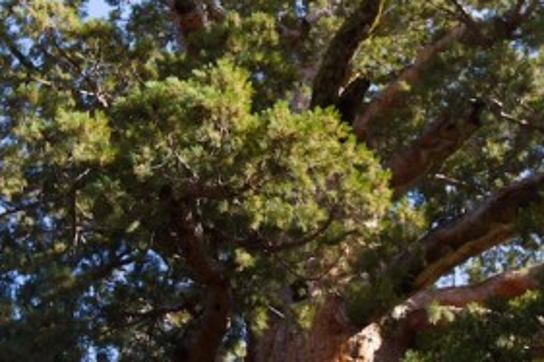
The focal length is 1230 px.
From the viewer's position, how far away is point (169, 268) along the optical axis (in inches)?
348

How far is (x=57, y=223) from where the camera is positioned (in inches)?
329

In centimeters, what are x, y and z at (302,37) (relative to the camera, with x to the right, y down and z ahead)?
(28, -128, 1104)

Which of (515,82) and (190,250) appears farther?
(515,82)

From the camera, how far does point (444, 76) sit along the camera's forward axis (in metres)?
9.59

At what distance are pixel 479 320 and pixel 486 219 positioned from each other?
2076mm

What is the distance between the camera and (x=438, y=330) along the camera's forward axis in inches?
291

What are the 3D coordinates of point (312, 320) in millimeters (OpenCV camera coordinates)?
(302, 1034, 9113)

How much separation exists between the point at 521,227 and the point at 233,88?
1.90 metres

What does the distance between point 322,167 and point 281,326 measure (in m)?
3.10

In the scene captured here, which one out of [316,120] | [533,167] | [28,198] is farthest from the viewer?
[533,167]

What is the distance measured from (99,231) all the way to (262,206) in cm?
141

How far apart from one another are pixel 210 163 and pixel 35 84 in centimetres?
362

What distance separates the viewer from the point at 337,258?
25.3 feet

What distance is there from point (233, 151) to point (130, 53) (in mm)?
3371

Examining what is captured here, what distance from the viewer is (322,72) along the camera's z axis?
418 inches

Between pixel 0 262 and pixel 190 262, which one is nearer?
pixel 190 262

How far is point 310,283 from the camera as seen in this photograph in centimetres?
824

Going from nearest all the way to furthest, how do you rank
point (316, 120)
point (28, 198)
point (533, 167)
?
point (316, 120) → point (28, 198) → point (533, 167)

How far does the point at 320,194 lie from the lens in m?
7.10

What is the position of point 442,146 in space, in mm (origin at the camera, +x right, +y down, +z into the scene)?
(1382, -283, 9956)

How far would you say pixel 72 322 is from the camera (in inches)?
344

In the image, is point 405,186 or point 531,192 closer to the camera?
point 531,192
